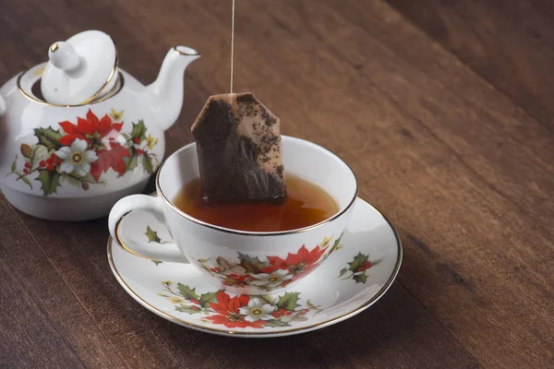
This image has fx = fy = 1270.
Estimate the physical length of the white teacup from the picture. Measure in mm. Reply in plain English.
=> around 115mm
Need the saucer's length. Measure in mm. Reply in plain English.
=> It's about 135mm long.
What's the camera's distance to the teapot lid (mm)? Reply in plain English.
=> Estimated at 673mm.
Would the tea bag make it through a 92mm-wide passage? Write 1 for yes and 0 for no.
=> 1
